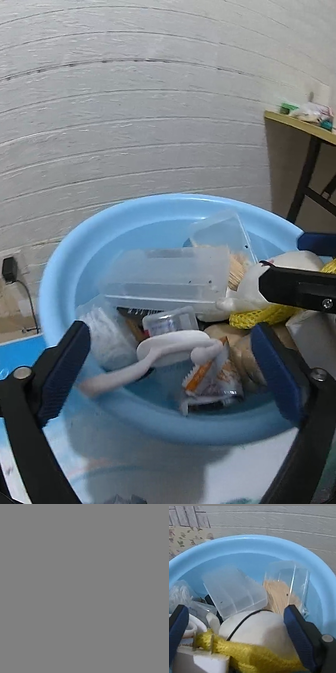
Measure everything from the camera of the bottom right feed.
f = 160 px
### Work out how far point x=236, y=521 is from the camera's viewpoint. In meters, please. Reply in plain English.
Somewhere near 0.658 m.

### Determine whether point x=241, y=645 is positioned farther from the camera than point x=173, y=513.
No.

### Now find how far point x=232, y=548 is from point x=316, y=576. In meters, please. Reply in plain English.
Approximately 0.145 m.

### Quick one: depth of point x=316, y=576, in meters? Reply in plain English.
Close to 0.191 m.

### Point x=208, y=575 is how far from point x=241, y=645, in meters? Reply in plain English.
Around 0.177 m, point to point.

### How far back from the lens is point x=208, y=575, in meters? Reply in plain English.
Estimated at 0.250 m.

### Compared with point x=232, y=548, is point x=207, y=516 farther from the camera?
Yes.

